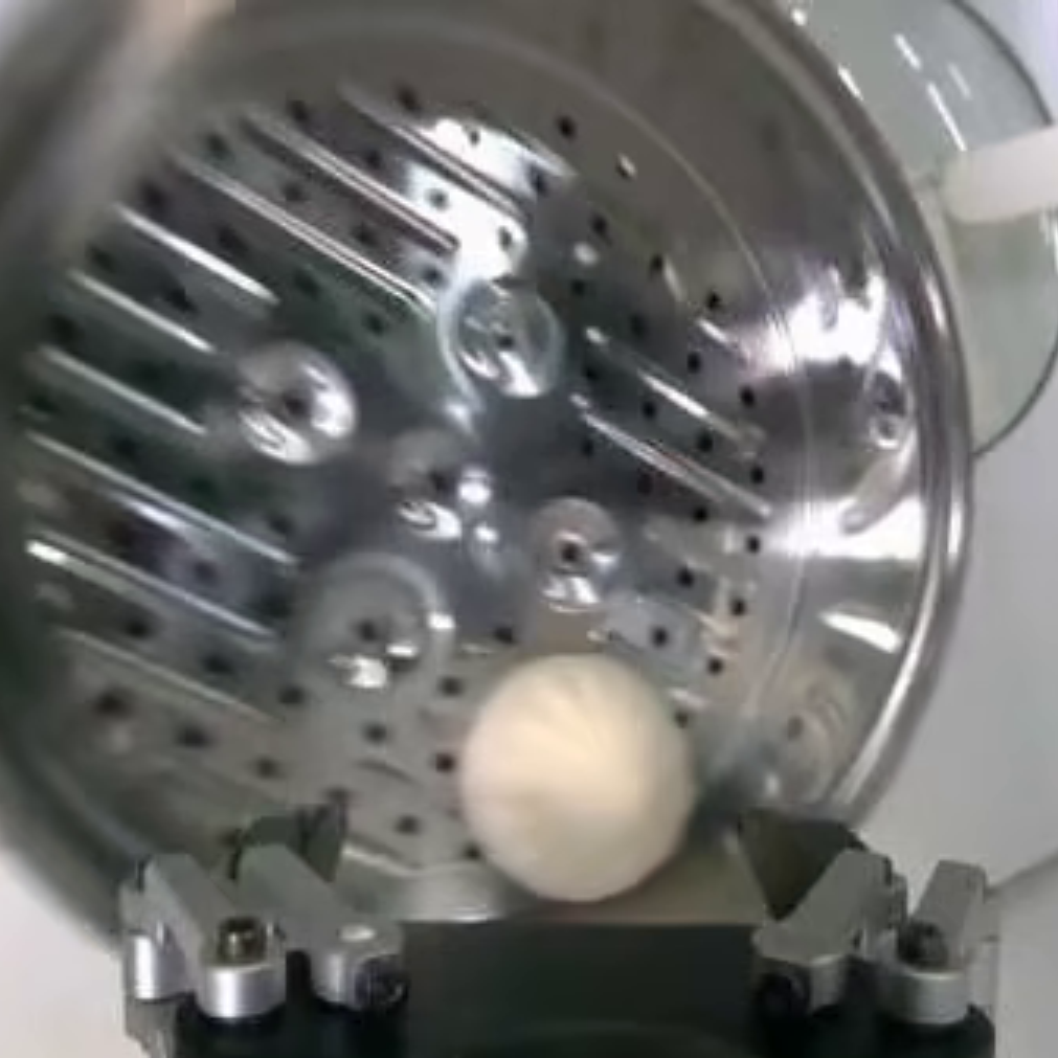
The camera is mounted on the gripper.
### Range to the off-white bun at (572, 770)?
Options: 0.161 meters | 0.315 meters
0.315 meters

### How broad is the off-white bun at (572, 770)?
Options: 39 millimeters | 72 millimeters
72 millimeters

